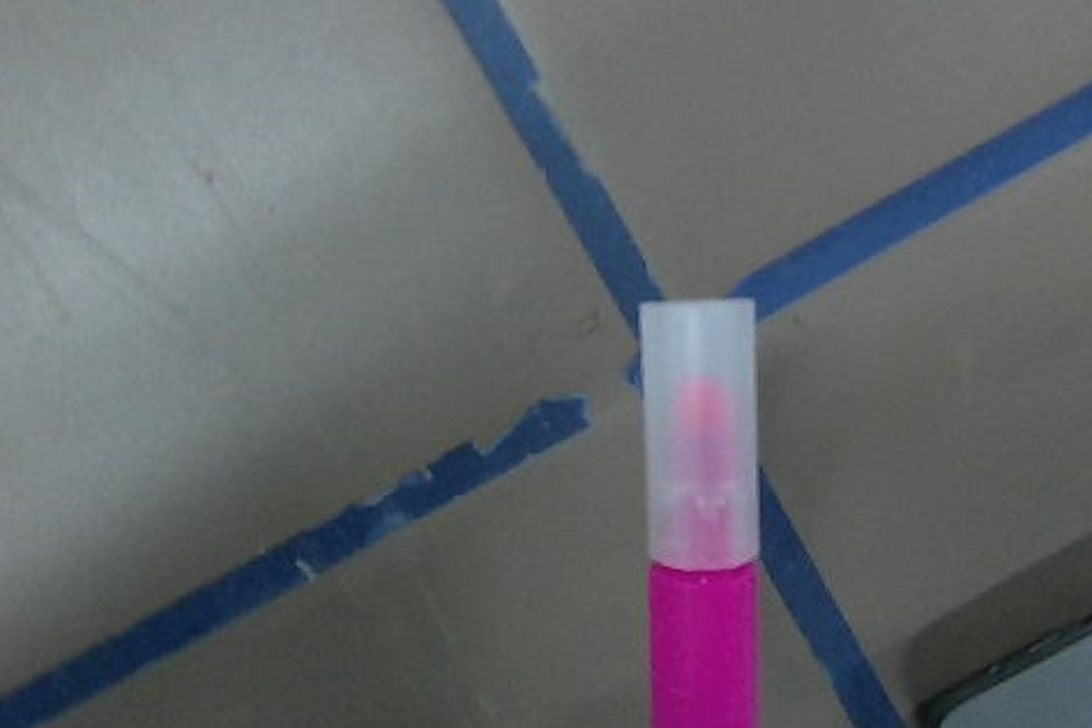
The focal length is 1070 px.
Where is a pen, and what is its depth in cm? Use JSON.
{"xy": [694, 342], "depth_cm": 14.7}
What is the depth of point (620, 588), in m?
0.229
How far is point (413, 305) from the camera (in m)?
0.219
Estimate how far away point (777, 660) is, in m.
0.232
